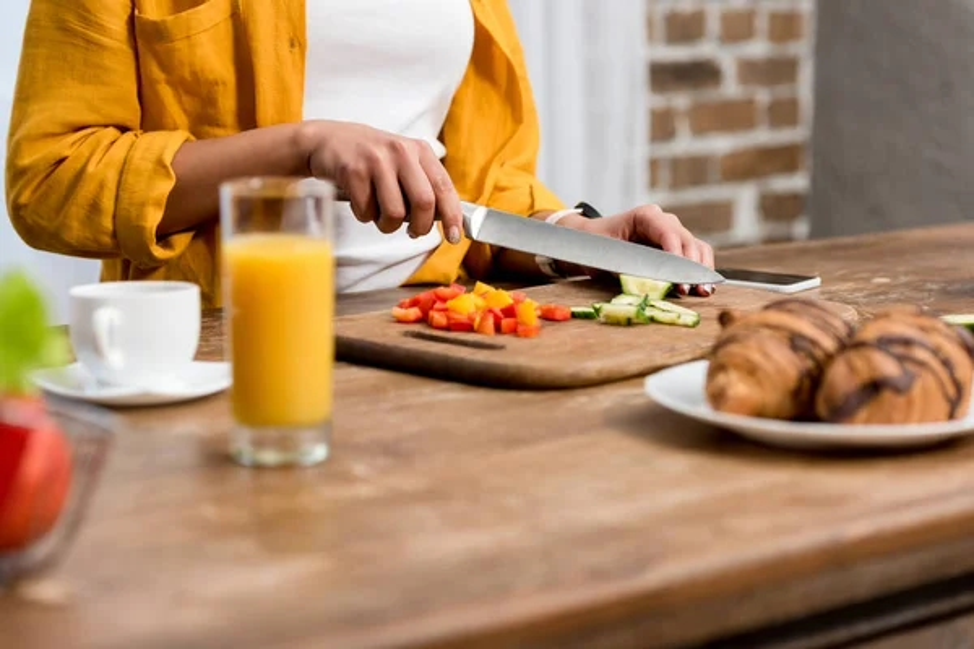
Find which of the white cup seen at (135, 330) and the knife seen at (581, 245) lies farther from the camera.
knife

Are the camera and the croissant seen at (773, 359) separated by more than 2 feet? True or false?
true

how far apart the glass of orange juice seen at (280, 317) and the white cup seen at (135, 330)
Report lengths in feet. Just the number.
0.5

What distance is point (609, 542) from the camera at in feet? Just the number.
3.6

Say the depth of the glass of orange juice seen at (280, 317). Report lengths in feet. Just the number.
4.0

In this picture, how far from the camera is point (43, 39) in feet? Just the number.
5.7

